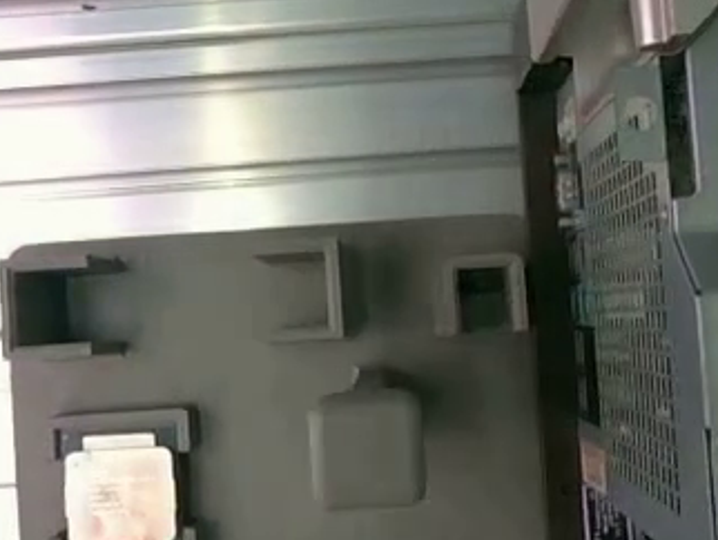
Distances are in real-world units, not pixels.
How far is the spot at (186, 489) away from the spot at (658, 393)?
20.5 centimetres
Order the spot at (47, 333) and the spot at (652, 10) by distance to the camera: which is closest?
the spot at (652, 10)
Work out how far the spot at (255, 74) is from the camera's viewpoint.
38.3 centimetres
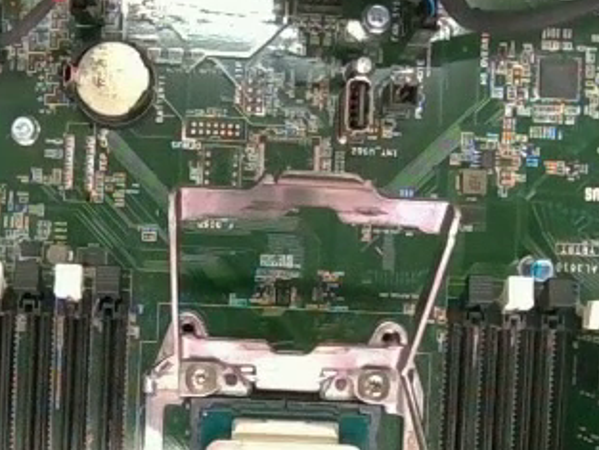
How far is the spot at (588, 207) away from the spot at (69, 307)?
14.7 centimetres
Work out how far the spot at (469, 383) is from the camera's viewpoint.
21.2 centimetres
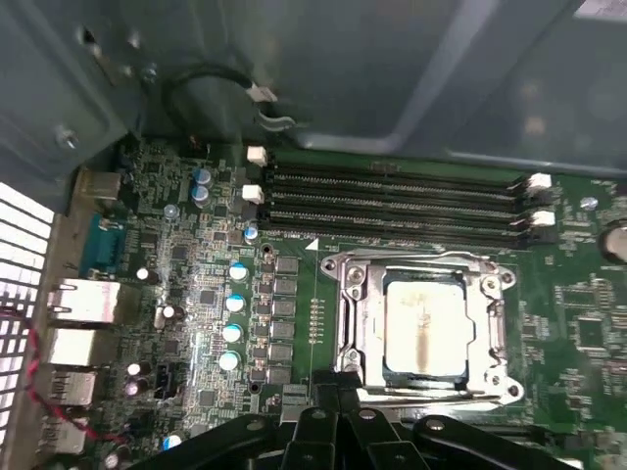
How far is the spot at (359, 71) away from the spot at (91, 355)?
15.9 centimetres
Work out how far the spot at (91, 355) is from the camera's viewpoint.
15.6 centimetres
